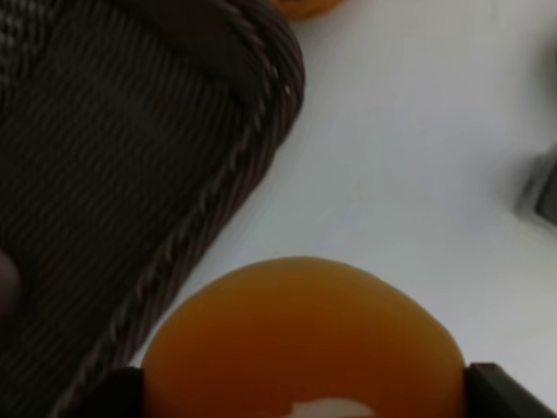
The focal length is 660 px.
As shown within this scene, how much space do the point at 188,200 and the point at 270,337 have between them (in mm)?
249

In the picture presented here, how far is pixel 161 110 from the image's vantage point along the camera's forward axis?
35.0 centimetres

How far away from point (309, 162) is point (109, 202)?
4.37 inches

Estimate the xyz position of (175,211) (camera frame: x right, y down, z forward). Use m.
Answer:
(-0.055, 0.001, 0.349)

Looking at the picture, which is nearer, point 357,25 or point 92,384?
point 92,384

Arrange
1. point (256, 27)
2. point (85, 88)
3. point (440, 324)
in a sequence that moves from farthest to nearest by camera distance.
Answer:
point (85, 88) > point (440, 324) > point (256, 27)

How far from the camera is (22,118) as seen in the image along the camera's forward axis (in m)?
0.367

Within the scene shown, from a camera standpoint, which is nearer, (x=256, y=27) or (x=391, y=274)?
(x=256, y=27)

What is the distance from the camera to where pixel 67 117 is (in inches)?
14.24

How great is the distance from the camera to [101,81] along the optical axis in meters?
0.357

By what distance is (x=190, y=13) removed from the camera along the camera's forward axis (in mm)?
282

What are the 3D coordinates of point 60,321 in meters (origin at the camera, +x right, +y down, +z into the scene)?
(-0.120, 0.062, 0.364)

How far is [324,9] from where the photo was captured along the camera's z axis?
29.4 centimetres

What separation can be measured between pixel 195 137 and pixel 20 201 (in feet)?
0.353

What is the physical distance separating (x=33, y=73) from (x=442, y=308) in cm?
25.1

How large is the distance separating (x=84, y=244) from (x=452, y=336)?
0.200m

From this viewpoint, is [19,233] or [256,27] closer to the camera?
[256,27]

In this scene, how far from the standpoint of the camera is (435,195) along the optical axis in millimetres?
325

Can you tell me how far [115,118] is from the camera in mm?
356

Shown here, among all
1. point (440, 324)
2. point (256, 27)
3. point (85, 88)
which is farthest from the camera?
point (85, 88)

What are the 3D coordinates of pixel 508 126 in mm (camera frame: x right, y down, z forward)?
(110, -39, 316)

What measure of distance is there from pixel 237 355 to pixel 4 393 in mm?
317

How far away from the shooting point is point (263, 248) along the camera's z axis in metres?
0.344
